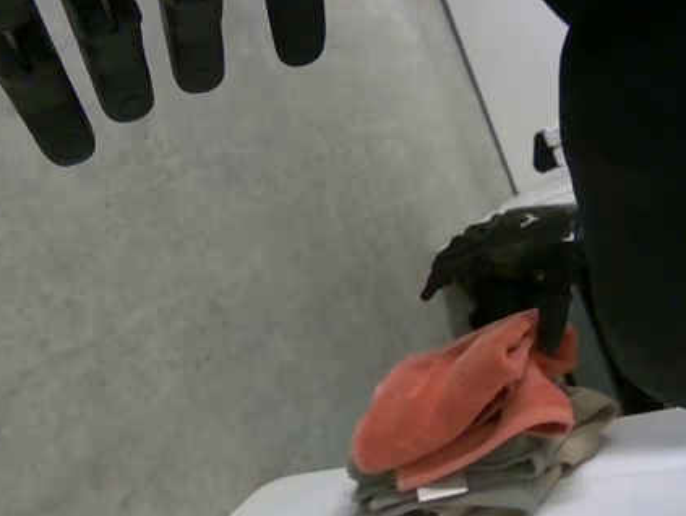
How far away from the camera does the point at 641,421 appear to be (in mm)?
675

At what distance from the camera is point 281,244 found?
119.3cm

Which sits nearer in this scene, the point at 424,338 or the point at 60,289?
the point at 60,289

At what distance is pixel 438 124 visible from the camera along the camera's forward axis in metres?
2.195

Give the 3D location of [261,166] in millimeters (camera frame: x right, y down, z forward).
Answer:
(-155, -172, 1215)

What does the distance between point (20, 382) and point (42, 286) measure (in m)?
0.121

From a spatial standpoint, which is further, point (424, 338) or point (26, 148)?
point (424, 338)

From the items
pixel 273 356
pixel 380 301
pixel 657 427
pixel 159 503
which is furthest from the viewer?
pixel 380 301

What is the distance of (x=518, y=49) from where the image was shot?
2589mm

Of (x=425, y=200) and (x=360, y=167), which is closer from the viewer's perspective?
(x=360, y=167)

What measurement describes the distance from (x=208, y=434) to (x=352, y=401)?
1.324ft

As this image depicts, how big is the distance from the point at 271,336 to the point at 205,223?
8.76 inches

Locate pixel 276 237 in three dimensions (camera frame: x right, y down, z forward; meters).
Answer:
(-0.124, -0.036, 1.183)

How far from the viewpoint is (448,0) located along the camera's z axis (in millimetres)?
2671

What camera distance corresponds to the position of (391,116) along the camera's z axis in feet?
6.098

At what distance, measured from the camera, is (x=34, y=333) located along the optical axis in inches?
28.14

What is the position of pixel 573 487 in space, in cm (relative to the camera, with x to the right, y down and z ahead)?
(21.7, 21.7, 59.4)

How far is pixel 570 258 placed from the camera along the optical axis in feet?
1.888

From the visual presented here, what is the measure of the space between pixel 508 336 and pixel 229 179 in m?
0.678

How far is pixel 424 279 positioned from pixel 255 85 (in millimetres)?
695

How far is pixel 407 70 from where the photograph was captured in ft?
6.854

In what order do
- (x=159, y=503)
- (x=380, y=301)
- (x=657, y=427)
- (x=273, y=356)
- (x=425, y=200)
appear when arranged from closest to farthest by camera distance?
(x=657, y=427) < (x=159, y=503) < (x=273, y=356) < (x=380, y=301) < (x=425, y=200)

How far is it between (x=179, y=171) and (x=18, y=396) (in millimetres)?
458
